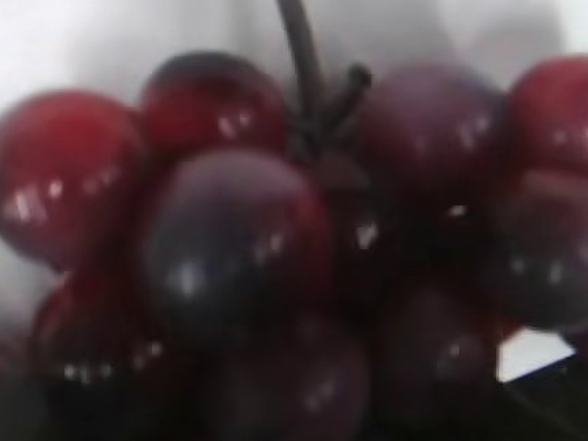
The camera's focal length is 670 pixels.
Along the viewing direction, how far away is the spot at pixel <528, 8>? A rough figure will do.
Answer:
I'd estimate 11 cm.
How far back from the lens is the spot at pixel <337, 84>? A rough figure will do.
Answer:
Roughly 11 cm from the viewpoint.
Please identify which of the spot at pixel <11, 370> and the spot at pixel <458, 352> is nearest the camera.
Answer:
The spot at pixel <458, 352>, I think.
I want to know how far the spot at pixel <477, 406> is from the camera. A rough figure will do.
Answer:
Maybe 9 cm.
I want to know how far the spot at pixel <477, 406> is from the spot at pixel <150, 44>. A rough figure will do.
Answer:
Around 7 cm, point to point.
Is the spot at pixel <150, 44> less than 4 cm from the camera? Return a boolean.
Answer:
false
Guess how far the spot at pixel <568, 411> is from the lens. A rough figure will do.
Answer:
Somewhere near 19 cm.
